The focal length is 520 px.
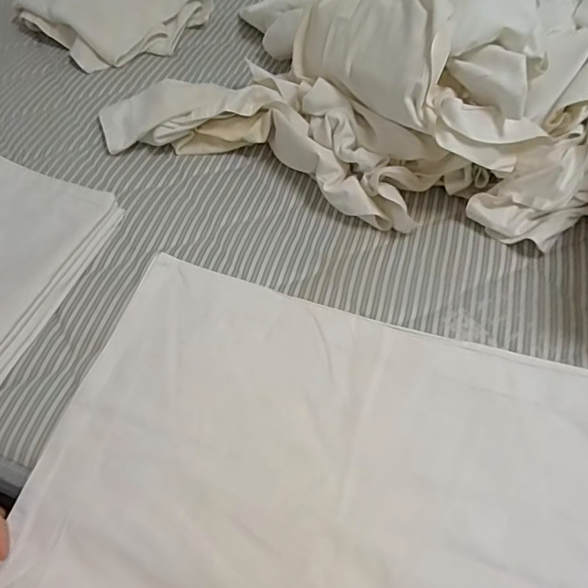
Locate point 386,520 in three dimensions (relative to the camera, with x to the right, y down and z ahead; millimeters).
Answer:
(77, 193, 467)

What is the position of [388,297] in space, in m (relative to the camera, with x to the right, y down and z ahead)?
(0.104, 0.003, 0.594)

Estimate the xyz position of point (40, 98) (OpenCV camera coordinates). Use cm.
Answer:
(-39.3, -30.3, 75.1)

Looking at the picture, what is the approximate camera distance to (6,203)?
1.977 feet

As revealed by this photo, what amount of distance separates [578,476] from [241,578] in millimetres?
302

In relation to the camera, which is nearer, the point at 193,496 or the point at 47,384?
the point at 193,496

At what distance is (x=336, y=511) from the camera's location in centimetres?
46.6

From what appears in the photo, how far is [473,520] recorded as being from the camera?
1.550ft

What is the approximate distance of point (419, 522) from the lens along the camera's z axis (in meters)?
0.470

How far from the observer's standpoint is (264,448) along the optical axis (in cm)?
49.3

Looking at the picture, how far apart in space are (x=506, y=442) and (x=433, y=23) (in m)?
0.416

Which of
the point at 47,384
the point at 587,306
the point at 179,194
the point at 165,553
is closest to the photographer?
the point at 165,553

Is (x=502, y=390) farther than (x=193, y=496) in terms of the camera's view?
Yes

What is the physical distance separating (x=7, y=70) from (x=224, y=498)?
0.760 metres

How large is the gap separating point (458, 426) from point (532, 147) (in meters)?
0.300

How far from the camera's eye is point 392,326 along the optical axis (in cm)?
57.0

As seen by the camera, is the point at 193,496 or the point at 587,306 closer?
the point at 193,496

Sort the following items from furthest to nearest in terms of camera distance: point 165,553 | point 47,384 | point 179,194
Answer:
point 179,194 → point 47,384 → point 165,553

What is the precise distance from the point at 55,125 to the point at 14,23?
337 millimetres

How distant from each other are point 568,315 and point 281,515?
360mm

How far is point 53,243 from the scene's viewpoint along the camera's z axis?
1.864ft

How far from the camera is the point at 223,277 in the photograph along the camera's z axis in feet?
1.972

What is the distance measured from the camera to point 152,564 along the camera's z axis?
0.433 m
